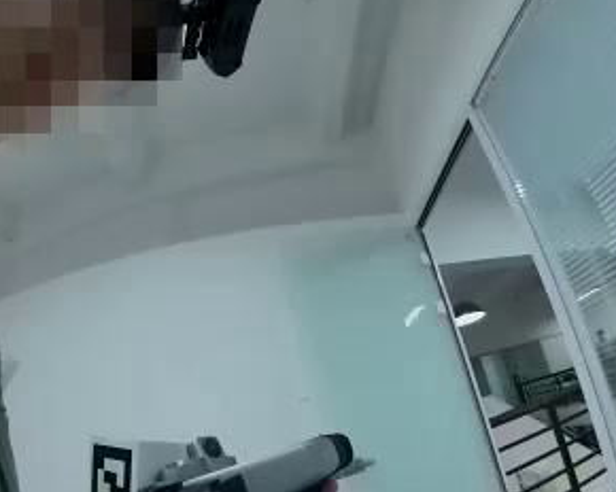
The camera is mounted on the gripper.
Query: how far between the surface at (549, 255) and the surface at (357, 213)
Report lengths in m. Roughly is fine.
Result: around 1.4 metres
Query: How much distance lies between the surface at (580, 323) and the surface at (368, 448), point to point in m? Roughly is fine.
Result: around 1.2 metres
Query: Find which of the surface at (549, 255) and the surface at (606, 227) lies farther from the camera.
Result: the surface at (549, 255)
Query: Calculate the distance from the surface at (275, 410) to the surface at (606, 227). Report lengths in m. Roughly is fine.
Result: around 1.6 metres
